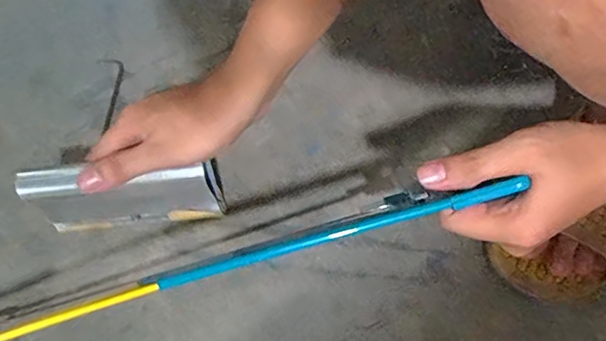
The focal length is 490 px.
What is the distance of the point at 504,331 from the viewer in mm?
387

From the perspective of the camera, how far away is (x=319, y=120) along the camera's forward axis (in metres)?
0.46

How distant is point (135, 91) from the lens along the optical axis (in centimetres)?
48.6

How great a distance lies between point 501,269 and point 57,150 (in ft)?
1.32

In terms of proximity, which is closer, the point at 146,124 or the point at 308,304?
the point at 146,124

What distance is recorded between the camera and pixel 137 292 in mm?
292

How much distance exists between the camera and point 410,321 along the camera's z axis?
39.5cm

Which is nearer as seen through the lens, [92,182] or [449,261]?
[92,182]

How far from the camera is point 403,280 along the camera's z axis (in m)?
0.40

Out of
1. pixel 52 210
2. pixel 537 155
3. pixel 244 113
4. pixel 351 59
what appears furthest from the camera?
pixel 351 59

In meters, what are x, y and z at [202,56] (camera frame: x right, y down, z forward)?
(-0.102, -0.115, 0.495)

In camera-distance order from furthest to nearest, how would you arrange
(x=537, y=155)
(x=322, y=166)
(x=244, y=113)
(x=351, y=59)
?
(x=351, y=59)
(x=322, y=166)
(x=244, y=113)
(x=537, y=155)

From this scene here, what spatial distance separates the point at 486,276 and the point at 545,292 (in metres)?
0.04

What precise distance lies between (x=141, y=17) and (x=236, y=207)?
0.25 metres

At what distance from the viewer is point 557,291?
390 millimetres

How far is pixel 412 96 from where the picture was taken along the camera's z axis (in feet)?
1.55

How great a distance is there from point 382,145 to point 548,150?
18.1 centimetres

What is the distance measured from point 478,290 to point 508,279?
0.082 ft

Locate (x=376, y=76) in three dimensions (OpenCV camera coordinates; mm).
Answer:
(73, -93, 489)

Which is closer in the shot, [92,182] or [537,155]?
[537,155]

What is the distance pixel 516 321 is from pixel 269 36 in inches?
11.28

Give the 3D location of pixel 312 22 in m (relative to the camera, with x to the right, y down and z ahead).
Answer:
(0.006, -0.094, 0.311)

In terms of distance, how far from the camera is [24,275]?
41.0cm
